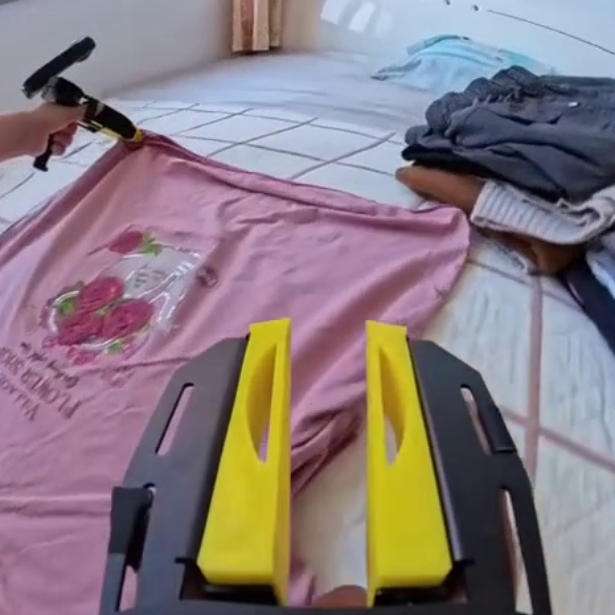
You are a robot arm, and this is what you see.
| the surface at [304, 430] depth (cm) | 22 |
| the surface at [497, 188] distance from viewpoint (cm) | 43 |
| depth of the surface at [163, 89] (cm) | 123 |
